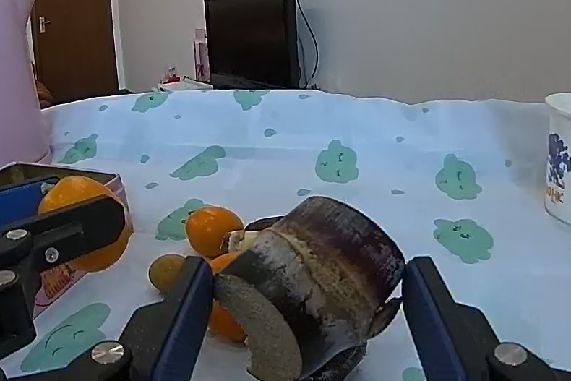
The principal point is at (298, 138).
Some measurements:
Taking the camera as the origin, where is the large orange mandarin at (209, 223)? Express it as x, y, z in metres along x right, y down, z forward.
Answer:
-0.066, 0.049, 0.298
With axes x right, y down, z forward, give the vector in metres that goes from the camera to the cut brown-skinned taro chunk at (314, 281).
Answer:
0.002, 0.031, 0.102
